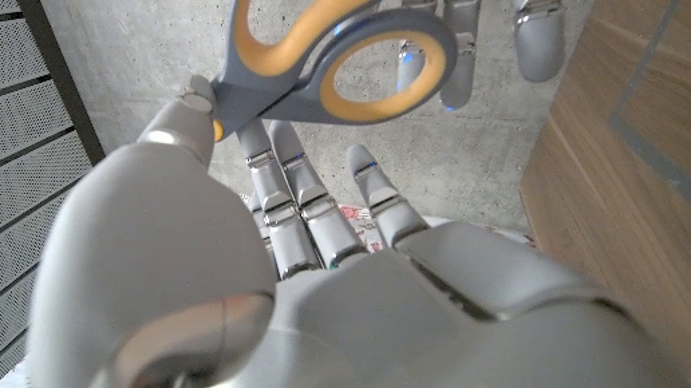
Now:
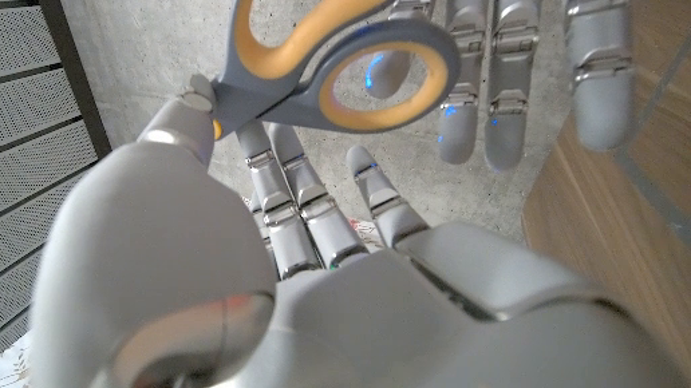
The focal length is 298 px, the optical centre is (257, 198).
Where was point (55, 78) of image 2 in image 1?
[45, 90]
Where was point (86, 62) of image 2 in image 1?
[75, 71]
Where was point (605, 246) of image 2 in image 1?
[606, 210]
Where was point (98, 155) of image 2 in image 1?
[93, 164]
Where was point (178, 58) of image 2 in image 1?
[168, 60]
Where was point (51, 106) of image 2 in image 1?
[42, 118]
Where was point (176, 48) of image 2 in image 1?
[165, 51]
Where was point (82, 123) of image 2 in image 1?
[75, 134]
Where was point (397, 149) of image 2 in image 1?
[392, 134]
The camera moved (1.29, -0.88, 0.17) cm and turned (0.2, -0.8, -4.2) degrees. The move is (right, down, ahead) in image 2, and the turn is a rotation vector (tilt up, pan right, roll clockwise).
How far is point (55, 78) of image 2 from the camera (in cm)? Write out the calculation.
Same point in image 1: (45, 90)
Lens distortion: small, but non-square pixels can throw off triangulation
Estimated depth ≈ 121.4 cm
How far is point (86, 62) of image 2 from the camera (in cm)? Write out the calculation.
Same point in image 1: (75, 71)
Lens distortion: small, but non-square pixels can throw off triangulation
Estimated depth ≈ 126.5 cm
